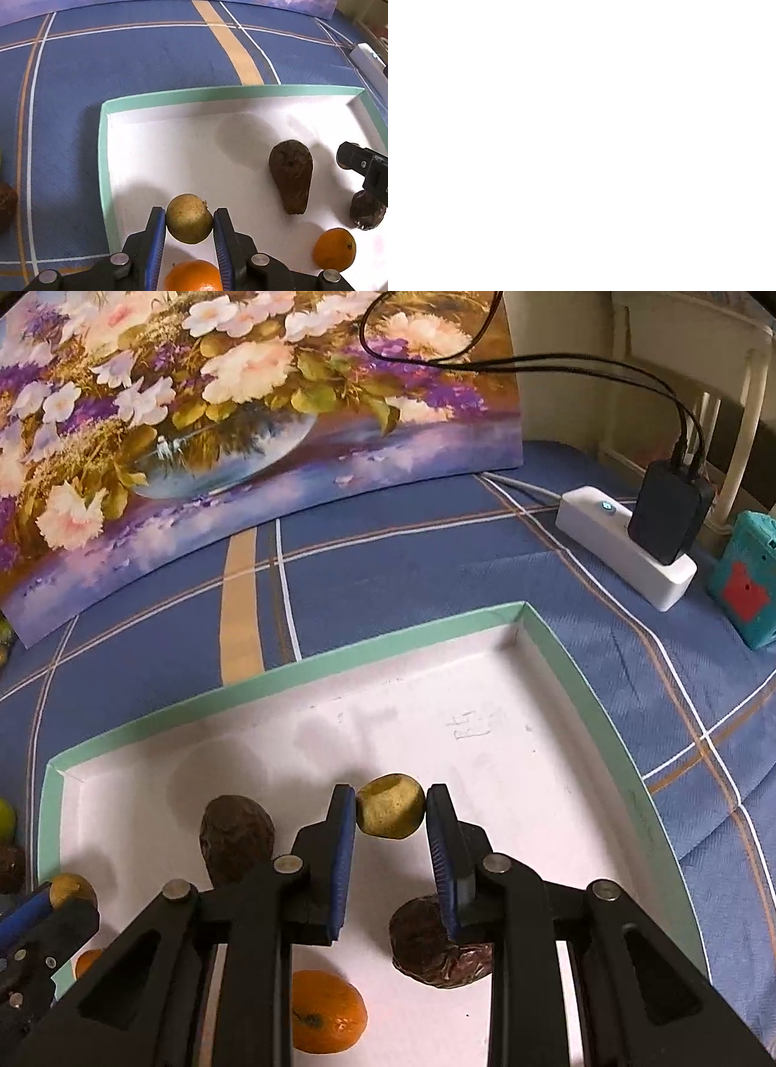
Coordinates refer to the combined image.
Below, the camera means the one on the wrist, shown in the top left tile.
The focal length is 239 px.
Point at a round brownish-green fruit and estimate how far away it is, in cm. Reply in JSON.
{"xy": [189, 214], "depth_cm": 11.5}
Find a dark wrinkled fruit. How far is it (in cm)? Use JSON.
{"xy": [367, 212], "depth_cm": 15.1}
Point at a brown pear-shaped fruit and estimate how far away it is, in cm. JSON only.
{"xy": [291, 174], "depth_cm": 15.8}
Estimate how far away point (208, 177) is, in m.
0.172
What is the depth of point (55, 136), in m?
0.167
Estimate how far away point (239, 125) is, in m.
0.198
